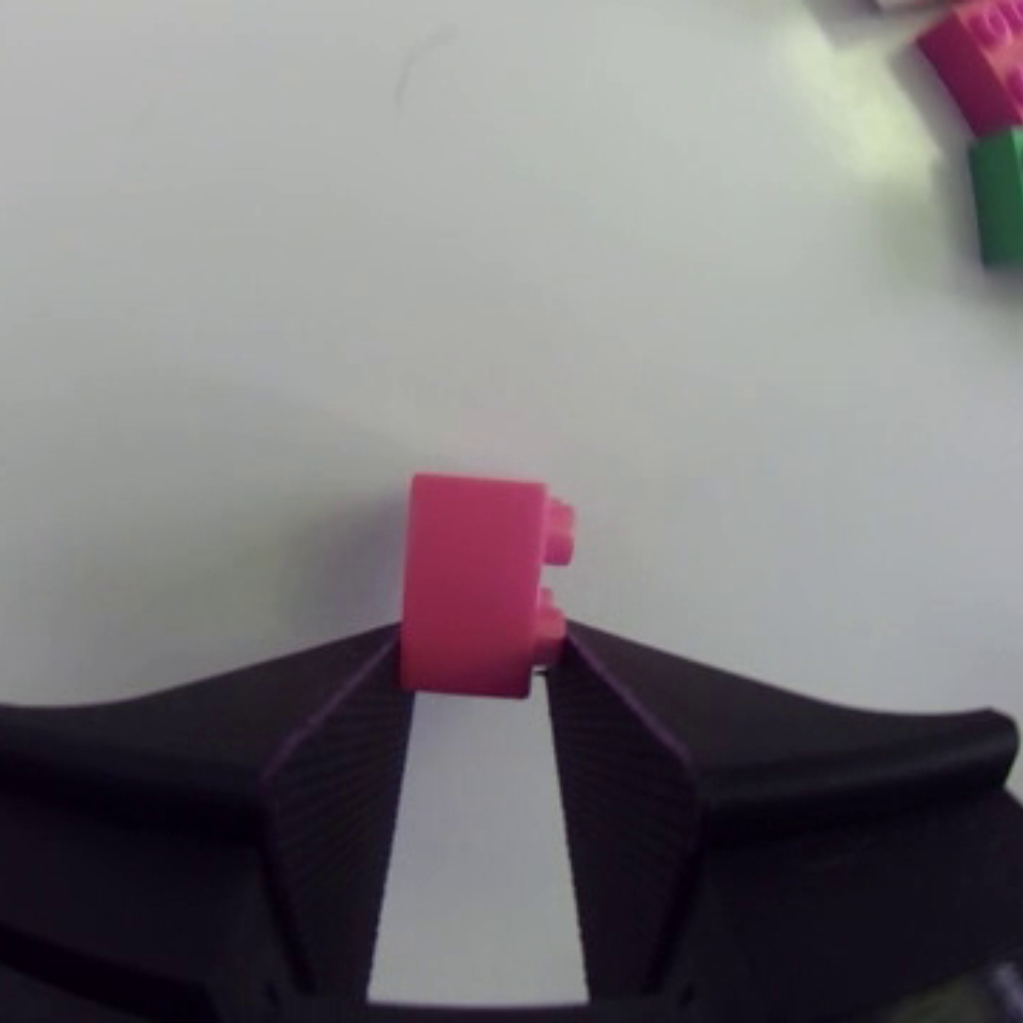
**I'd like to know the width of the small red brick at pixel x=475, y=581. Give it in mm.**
around 22 mm

